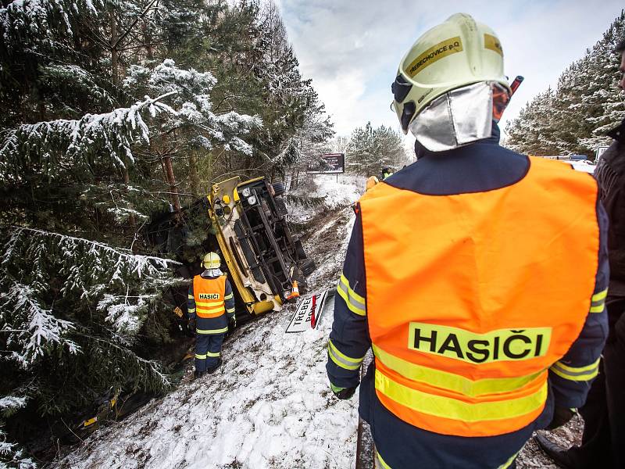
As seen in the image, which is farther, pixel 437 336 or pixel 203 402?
pixel 203 402

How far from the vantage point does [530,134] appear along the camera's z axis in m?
24.2

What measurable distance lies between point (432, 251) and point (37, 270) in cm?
419

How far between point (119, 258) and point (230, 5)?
19.6 metres

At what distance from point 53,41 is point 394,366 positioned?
4.79 metres

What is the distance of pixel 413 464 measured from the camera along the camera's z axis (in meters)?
1.10

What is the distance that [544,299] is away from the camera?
90cm

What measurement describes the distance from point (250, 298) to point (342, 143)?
74.2 metres

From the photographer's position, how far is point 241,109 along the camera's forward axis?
352 inches

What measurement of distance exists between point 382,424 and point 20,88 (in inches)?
198

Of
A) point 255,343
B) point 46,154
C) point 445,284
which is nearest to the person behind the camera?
point 445,284

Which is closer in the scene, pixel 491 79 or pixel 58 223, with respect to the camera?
pixel 491 79

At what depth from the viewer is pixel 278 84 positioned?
637 inches

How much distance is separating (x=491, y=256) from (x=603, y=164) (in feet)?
5.52

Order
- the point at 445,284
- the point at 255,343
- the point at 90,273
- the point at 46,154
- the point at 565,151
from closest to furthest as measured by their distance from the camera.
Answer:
the point at 445,284 → the point at 46,154 → the point at 90,273 → the point at 255,343 → the point at 565,151

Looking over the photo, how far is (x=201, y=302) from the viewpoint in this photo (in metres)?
4.85

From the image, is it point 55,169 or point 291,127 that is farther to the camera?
point 291,127

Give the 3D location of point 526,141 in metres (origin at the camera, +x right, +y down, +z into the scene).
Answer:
(19.38, -8.40, 24.52)

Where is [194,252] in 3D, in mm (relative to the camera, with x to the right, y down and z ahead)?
(-2806, 438, 6449)

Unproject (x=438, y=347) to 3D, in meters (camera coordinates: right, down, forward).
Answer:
(0.46, 0.41, 0.99)

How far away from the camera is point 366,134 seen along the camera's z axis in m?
32.2

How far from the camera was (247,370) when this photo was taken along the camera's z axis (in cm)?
441

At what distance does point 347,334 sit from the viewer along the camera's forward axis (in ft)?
4.24
